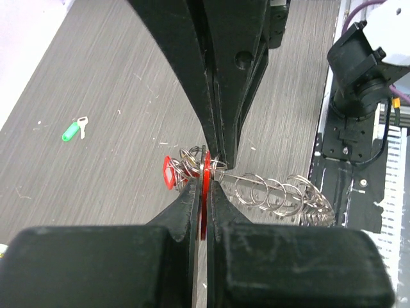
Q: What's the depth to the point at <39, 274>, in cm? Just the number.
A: 3.1
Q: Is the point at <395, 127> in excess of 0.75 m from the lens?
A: nope
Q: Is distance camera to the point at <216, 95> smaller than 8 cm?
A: nope
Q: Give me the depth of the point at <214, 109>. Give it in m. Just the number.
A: 0.136
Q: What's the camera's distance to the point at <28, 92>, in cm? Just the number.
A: 63.1
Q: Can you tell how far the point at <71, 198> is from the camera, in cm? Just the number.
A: 49.3
